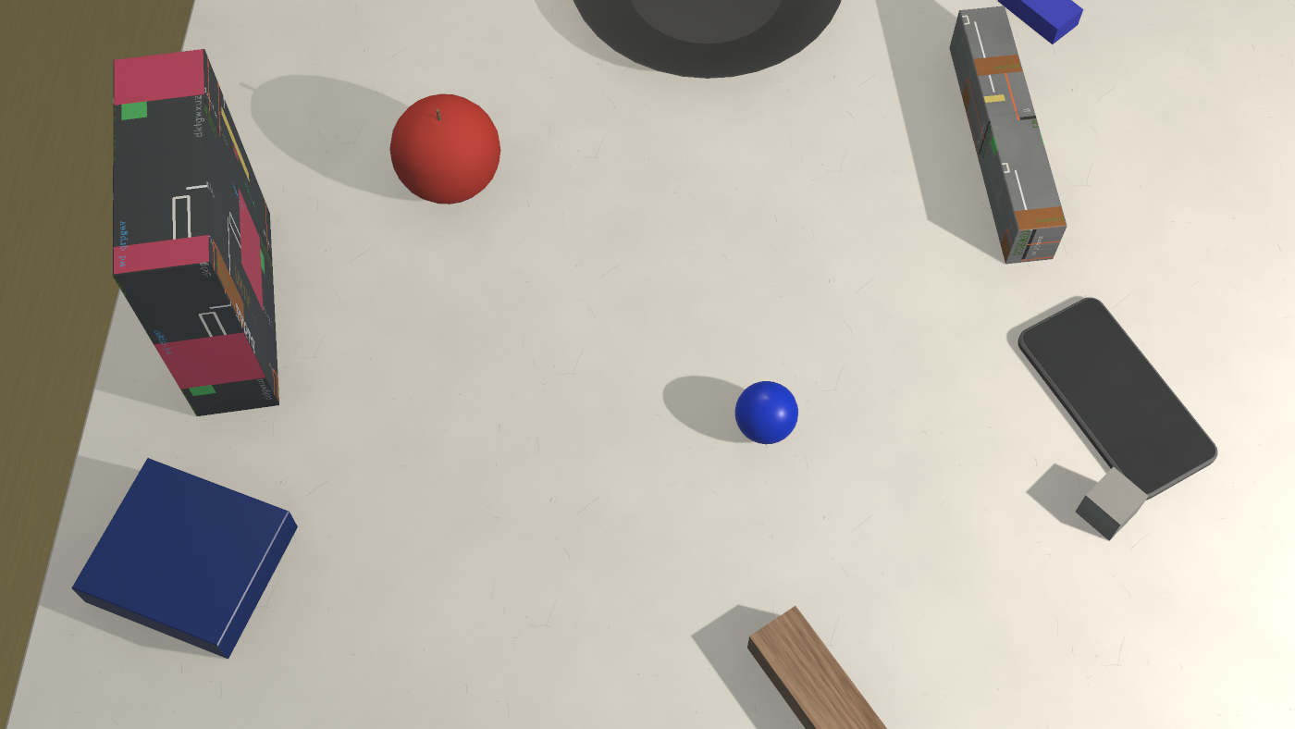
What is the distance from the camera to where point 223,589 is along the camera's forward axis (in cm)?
100.5

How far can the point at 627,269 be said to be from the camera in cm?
114.6

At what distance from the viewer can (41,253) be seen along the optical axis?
211.4cm

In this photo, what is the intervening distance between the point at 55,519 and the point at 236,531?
3.376 ft

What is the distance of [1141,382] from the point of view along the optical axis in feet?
3.59

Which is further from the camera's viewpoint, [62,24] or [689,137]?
[62,24]

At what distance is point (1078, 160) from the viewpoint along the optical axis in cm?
118.8

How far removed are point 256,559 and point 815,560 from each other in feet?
1.19

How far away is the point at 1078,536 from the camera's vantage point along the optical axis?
1.05 metres

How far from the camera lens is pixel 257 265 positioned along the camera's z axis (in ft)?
3.56

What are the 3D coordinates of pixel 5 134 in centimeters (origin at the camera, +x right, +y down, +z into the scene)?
(-89.5, -32.0, 220.3)

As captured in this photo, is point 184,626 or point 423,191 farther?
point 423,191

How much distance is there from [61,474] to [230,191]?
3.544ft

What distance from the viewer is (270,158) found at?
1191 mm

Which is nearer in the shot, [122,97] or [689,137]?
[122,97]

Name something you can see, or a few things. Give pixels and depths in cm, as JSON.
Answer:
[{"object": "box", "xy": [186, 557], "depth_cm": 101.5}]

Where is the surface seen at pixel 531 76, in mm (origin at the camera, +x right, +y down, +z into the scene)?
(-90, -223, 1225)

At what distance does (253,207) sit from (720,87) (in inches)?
14.41
